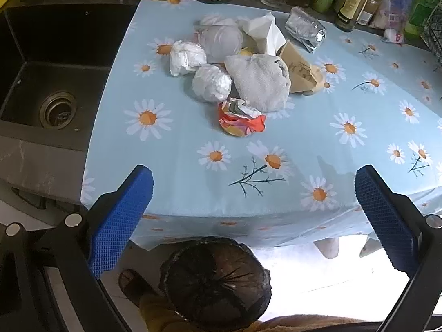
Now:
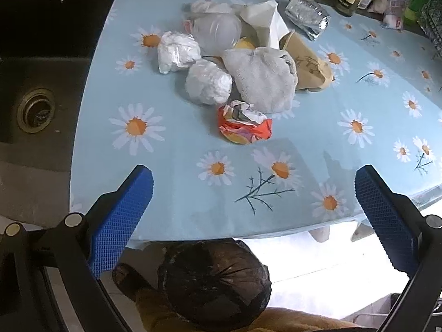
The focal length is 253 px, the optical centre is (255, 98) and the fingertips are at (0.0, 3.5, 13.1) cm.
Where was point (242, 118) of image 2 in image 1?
[238, 111]
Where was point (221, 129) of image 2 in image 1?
[220, 122]
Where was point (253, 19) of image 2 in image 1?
[253, 31]
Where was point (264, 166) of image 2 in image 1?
[258, 156]
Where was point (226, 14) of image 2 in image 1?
[229, 26]
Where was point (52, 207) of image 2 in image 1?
[68, 180]
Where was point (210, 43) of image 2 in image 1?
[215, 51]
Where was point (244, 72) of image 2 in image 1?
[241, 74]
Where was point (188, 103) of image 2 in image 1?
[194, 101]
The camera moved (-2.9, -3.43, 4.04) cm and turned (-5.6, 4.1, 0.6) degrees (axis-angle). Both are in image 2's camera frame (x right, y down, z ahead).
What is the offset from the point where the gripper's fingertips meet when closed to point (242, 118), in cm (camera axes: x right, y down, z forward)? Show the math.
In image 1: (238, 111)
Lens distortion: small
Without the rotation = (238, 111) rotated by (5.6, -4.1, -0.6) degrees = (220, 87)
Parallax in y = 87 − 118 = -31 px
Pixels from centre = 87 − 98 = -11 px
Depth = (focal length × move down − pixels from centre × move ahead) / parallax = (253 × (-3.43) − (-11) × 4.04) / (-31) = (-867.79 − (-44.44)) / (-31) = -823.35 / (-31) = 26.6 cm
Right of the camera = (x − centre x) × depth / focal length = (242 − 255) × 26.6 / 253 = -1.4 cm
Down from the camera = (y − centre y) × depth / focal length = (118 − 98) × 26.6 / 253 = 2.1 cm
Offset = (right, down, depth) − fingertips = (-1.4, 2.1, 26.6) − (0.0, 3.5, 13.1) = (-1.4, -1.4, 13.5) cm
Would the fingertips close on that exact spot? no
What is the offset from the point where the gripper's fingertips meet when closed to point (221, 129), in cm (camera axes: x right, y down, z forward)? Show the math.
In image 1: (220, 122)
Lens distortion: small
Without the rotation = (220, 122) rotated by (5.6, -4.1, -0.6) degrees = (202, 98)
Parallax in y = 98 − 129 = -31 px
Pixels from centre = 98 − 98 = 0 px
Depth = (focal length × move down − pixels from centre × move ahead) / parallax = (253 × (-3.43) − 0 × 4.04) / (-31) = (-867.79 − 0) / (-31) = -867.79 / (-31) = 28.0 cm
Right of the camera = (x − centre x) × depth / focal length = (221 − 255) × 28.0 / 253 = -3.8 cm
Down from the camera = (y − centre y) × depth / focal length = (129 − 98) × 28.0 / 253 = 3.4 cm
Offset = (right, down, depth) − fingertips = (-3.8, 3.4, 28.0) − (0.0, 3.5, 13.1) = (-3.8, -0.1, 14.9) cm
Would the fingertips close on that exact spot? no
